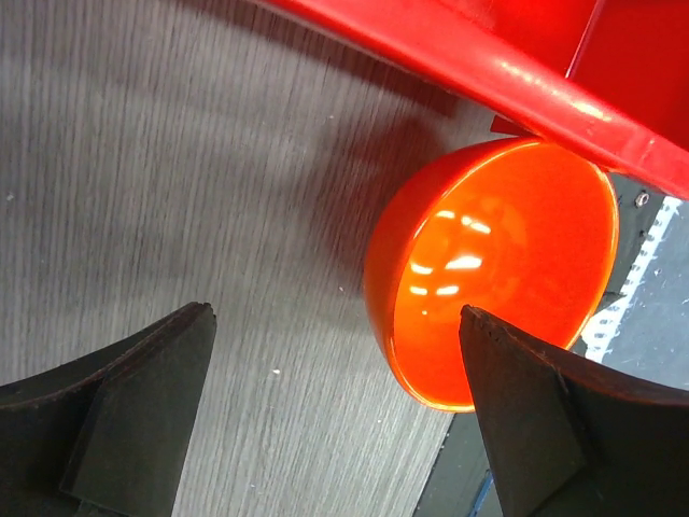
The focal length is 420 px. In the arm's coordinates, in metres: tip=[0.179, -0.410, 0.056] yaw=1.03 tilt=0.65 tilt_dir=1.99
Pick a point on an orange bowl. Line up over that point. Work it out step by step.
Orange bowl: at (503, 226)
Where the gripper would land: (300, 273)
Offset right in the picture ≈ 0.087 m
Offset up in the picture ≈ 0.018 m
Picture right, in the arm's axes = (cos(yaw), sin(yaw)) = (cos(1.03), sin(1.03)) = (0.515, 0.857)
Picture up, in the arm's axes = (-sin(yaw), cos(yaw)) = (-0.857, 0.515)
Move = offset right * picture right + offset up * picture up = 0.087 * (0.515, 0.857) + 0.018 * (-0.857, 0.515) = (0.029, 0.084) m
Target = tip + move = (0.179, -0.410) + (0.029, 0.084) = (0.208, -0.326) m
Length of the move = sqrt(0.029^2 + 0.084^2) = 0.089 m
Already lined up (within 0.02 m)? 0.089 >= 0.02, so no
